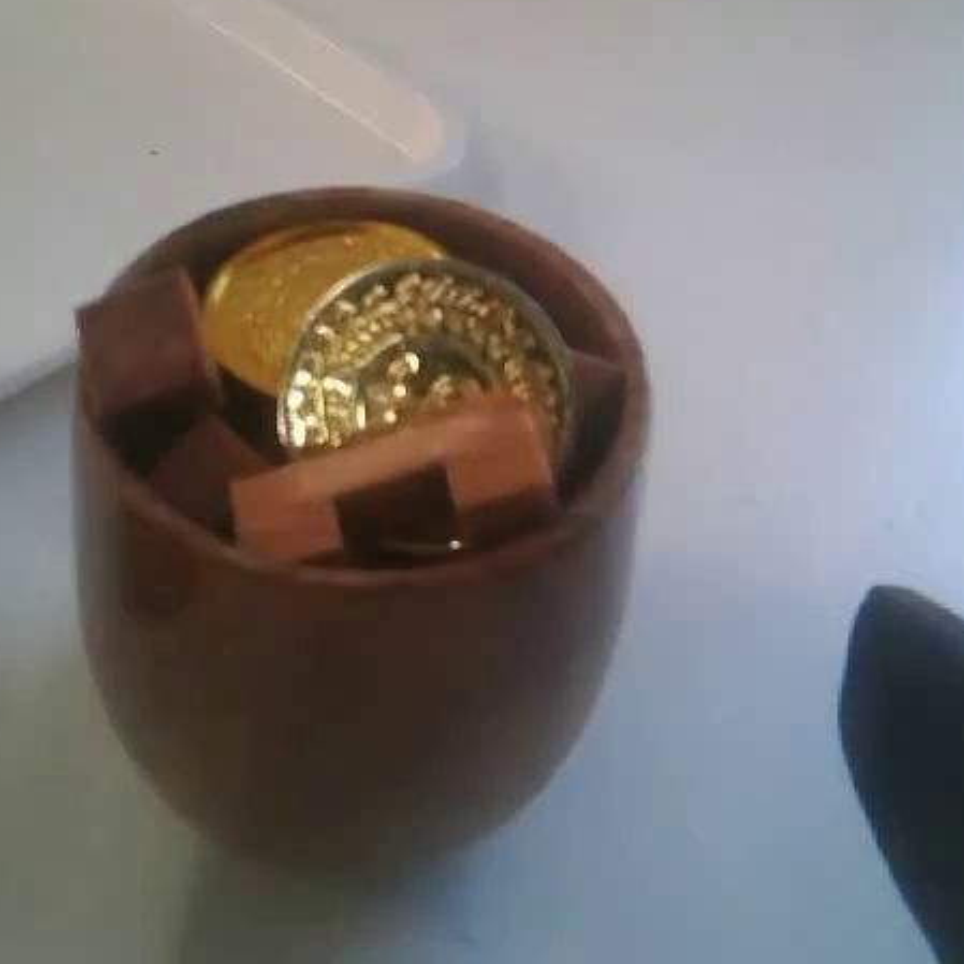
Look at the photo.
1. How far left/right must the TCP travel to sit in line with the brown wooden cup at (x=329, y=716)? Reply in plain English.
It's 10 mm left.
